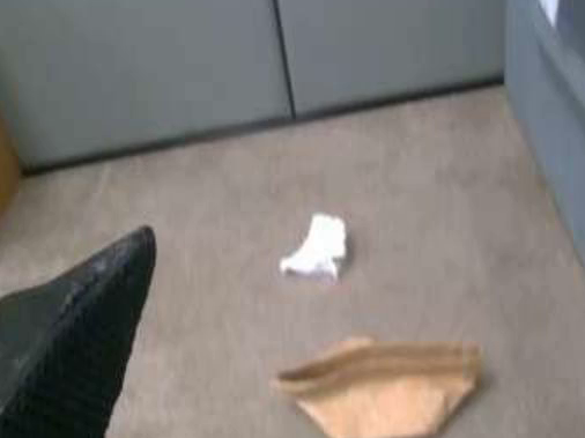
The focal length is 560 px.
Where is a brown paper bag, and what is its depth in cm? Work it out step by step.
Location: (380, 390)
Edge pixels: (280, 391), (475, 391)
Span in pixels = 475 - 280 = 195 px
Real span: about 21.6 cm
Distance from the camera = focal length * real span / span in pixels = 560 * 21.6 / 195 = 62.0 cm
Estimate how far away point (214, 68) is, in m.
1.08
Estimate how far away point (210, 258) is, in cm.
86.3
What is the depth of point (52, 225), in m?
0.99
